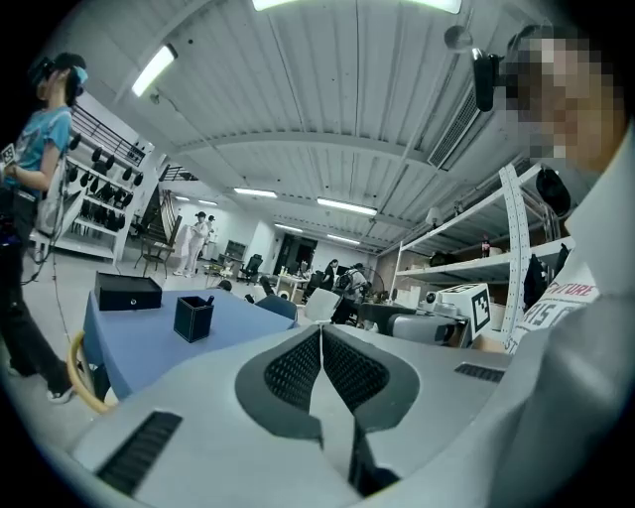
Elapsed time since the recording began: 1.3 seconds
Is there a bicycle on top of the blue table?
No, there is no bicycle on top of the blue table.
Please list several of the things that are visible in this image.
Table, black containers, shelves, chairs, people, ceiling lights, gripper
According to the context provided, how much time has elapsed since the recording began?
The elapsed time since the recording began is 1.3 seconds.
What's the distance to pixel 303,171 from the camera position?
Roughly 8.9 ft
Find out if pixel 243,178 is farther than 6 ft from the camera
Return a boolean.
True
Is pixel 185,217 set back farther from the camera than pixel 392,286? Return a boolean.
True
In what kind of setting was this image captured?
The image was captured in a large indoor workspace with a pale ceiling and bright strip lights.
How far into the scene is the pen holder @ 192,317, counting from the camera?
Roughly 1.2 ft
